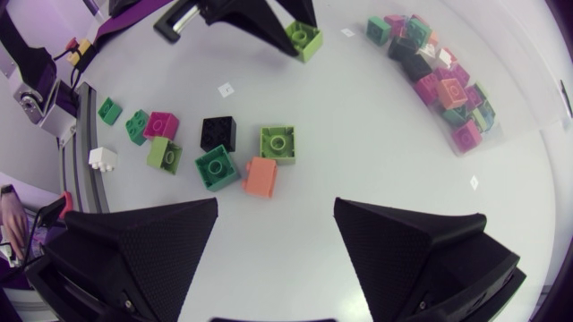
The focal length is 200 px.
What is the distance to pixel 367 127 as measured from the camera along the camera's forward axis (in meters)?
0.205

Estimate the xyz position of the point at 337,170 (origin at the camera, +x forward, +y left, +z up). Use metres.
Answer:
(0.193, -0.057, -0.019)

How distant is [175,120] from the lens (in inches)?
8.31

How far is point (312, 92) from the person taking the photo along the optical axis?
223 millimetres

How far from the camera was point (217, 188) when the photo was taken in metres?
0.183

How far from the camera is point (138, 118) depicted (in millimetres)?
207

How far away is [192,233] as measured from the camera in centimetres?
7.6

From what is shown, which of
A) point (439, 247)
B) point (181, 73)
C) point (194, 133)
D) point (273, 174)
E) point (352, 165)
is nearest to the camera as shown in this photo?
point (439, 247)

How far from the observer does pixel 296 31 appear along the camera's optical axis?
6.39 inches

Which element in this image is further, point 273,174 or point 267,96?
point 267,96

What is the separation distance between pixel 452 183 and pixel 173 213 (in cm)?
27.2

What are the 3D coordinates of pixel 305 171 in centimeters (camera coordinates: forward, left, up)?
(19.5, -2.6, -2.0)

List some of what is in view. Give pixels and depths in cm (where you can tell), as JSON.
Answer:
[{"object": "lime brick", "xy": [278, 142], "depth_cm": 19.4}, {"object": "white brick", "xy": [102, 160]}]

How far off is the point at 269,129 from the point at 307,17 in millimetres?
111

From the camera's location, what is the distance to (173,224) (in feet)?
0.206

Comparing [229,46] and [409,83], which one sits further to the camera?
[229,46]

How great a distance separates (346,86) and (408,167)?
0.118 m

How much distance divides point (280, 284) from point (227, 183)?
110 mm
